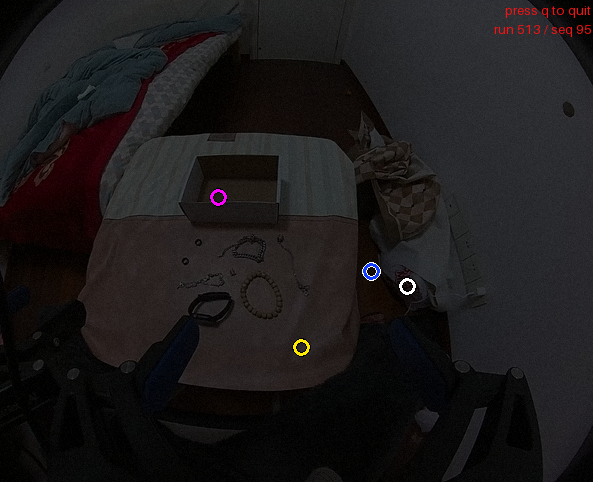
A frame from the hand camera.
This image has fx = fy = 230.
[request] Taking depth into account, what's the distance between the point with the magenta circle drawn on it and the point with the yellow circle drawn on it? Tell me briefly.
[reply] I get 13.2 in.
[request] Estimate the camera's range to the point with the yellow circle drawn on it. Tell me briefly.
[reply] Approximately 13.9 in.
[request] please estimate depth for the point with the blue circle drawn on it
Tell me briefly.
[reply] Estimated at 35.8 in.
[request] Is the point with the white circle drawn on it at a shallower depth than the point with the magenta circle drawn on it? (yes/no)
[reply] No.
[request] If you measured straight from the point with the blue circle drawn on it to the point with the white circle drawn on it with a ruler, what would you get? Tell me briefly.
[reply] They're about 8.3 in apart.
